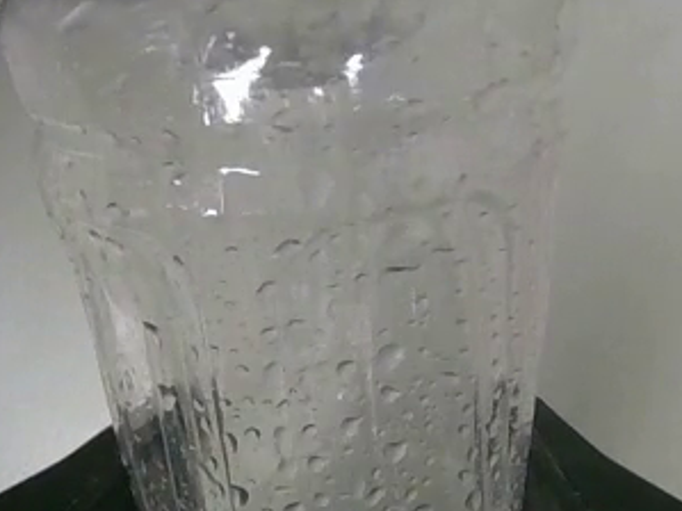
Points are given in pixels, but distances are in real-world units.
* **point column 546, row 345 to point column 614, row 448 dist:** 54 millimetres.
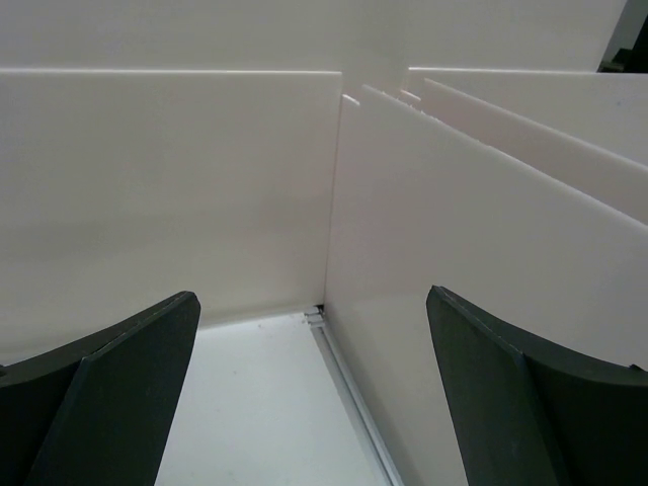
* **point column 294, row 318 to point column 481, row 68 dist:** 681 millimetres.
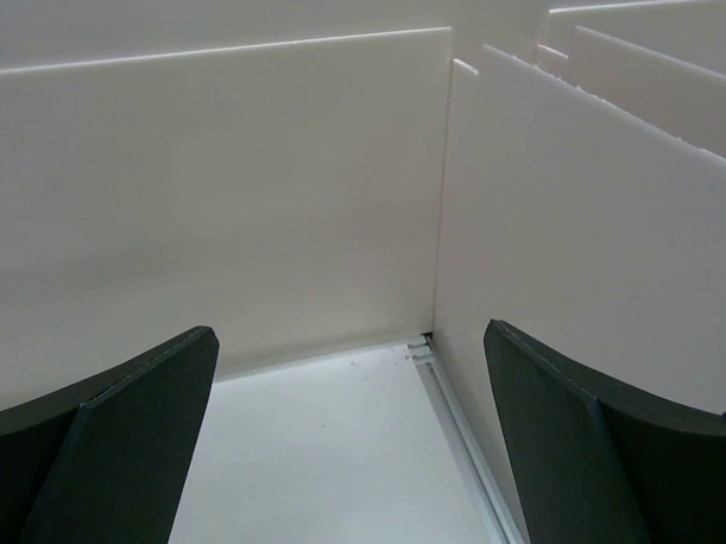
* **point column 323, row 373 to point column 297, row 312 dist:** 125 millimetres.
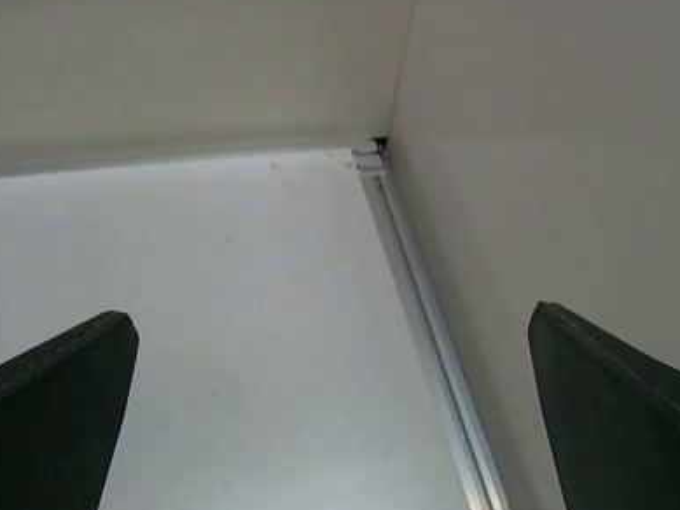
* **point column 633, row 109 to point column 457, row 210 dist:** 319 millimetres.
